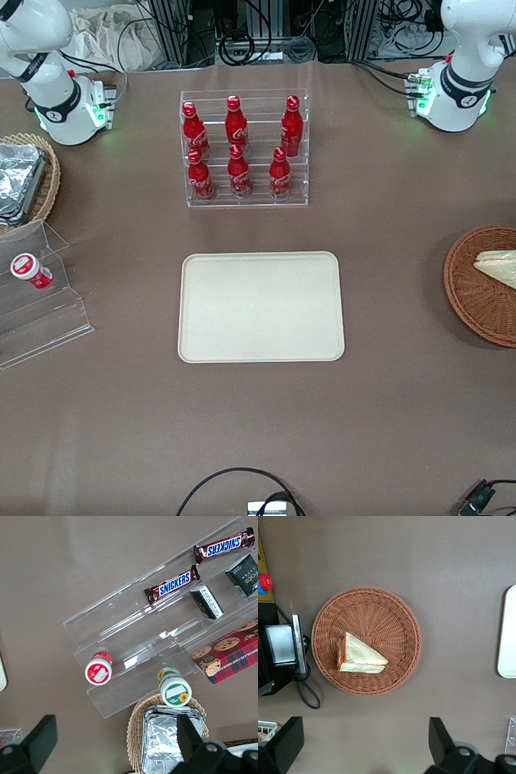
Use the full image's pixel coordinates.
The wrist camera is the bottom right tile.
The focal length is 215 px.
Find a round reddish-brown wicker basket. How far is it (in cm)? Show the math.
Position in the image: (383, 610)
Edges: (311, 641), (421, 641)
Apparent size = 421 - 311 = 110 px
True size ~ 29.0 cm
Distance from the camera = focal length * true size / apparent size = 215 * 29.0 / 110 = 56.7 cm
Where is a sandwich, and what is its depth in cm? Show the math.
Position in the image: (360, 657)
Edges: (338, 647), (375, 673)
Apparent size = sqrt((375 - 338)**2 + (673 - 647)**2) = 45 px
True size ~ 12.0 cm
Distance from the camera = focal length * true size / apparent size = 215 * 12.0 / 45 = 57.3 cm
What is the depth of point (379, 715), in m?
0.670
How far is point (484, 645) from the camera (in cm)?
61.6
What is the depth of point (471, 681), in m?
0.640
